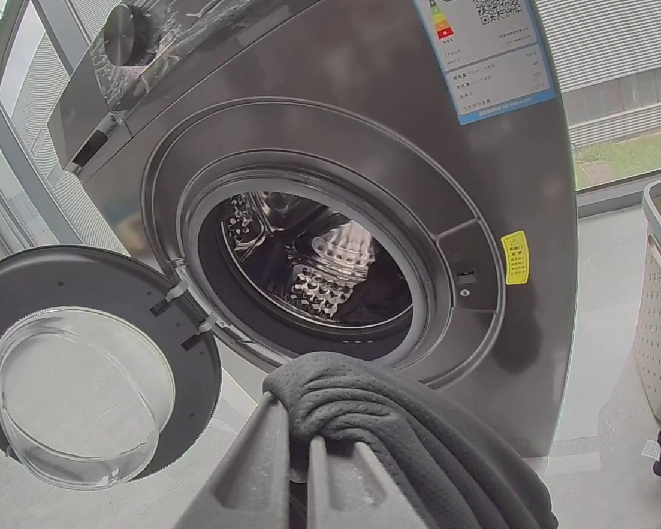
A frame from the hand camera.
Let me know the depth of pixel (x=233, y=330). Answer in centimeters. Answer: roughly 50.7 centimeters
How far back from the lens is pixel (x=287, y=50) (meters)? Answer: roughly 0.191 meters
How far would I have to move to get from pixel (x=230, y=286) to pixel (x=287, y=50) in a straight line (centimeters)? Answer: roughly 36.6 centimeters
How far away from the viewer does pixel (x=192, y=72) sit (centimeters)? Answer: roughly 21.9 centimeters
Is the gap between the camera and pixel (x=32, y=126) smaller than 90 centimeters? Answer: no
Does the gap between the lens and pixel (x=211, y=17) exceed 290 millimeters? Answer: no
